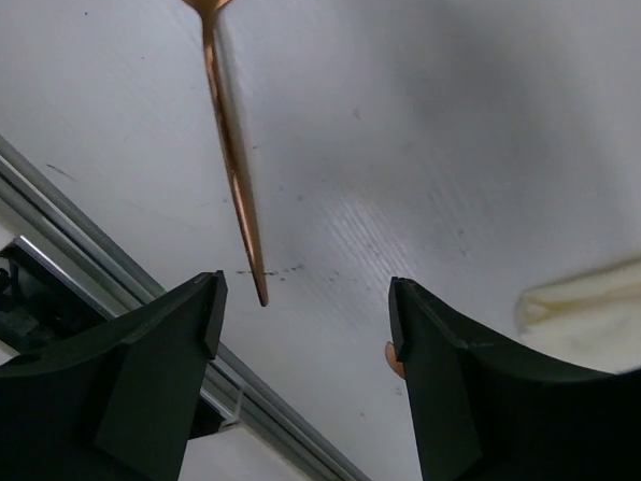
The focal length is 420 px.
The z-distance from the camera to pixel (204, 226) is 224 mm.
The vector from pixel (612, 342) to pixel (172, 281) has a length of 248 mm.
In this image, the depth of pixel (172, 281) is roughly 254 mm.
